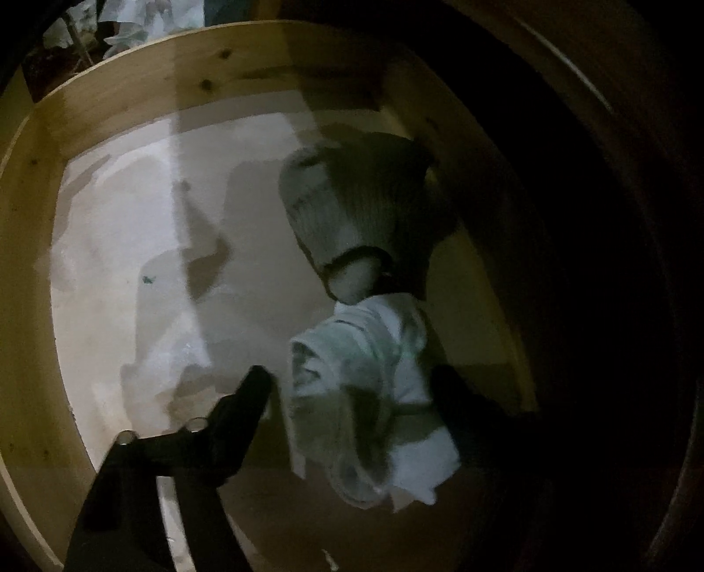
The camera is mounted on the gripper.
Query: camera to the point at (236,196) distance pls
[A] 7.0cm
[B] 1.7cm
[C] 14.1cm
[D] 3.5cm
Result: C
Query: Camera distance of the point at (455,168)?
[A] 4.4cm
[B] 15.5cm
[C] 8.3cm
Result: B
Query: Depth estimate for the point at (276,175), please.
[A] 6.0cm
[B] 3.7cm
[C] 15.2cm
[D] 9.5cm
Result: C
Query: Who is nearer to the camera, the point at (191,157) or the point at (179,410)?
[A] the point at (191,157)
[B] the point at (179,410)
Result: B
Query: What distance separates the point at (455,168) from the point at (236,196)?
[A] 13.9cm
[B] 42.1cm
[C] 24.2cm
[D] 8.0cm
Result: A
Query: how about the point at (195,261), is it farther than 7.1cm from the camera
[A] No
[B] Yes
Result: B
